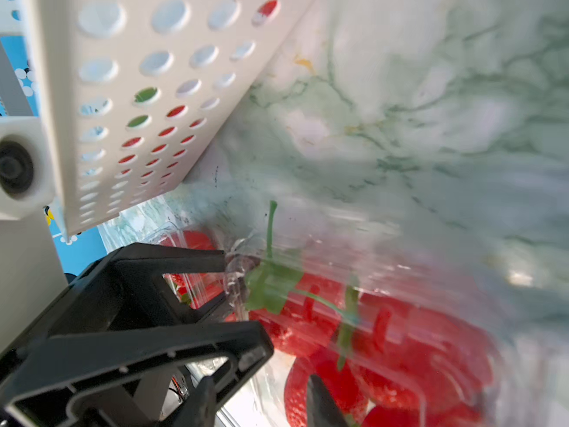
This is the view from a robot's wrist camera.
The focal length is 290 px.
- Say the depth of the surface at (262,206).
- About 14.7 cm.
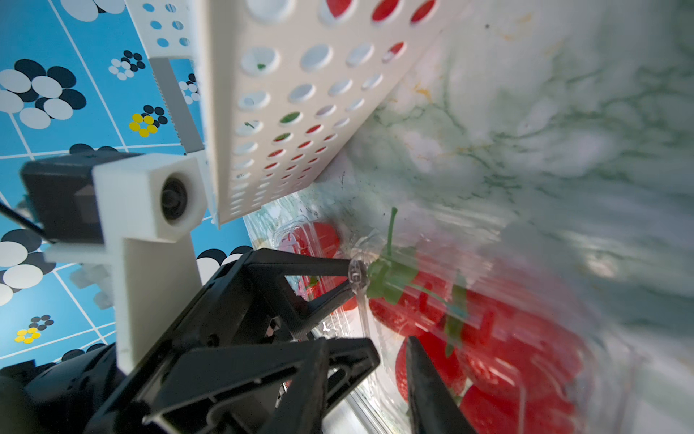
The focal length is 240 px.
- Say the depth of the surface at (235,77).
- About 5.7 cm.
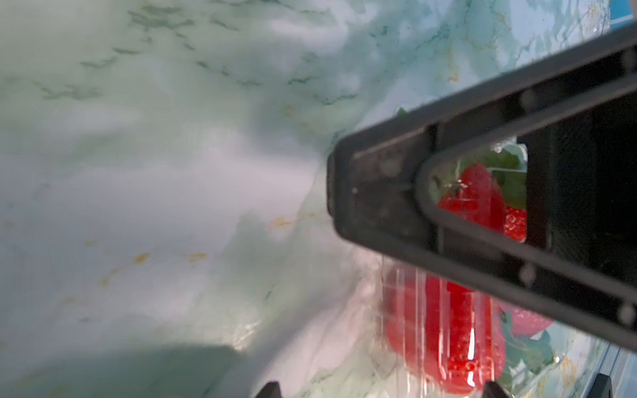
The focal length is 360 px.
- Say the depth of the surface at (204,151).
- About 9.8 cm.
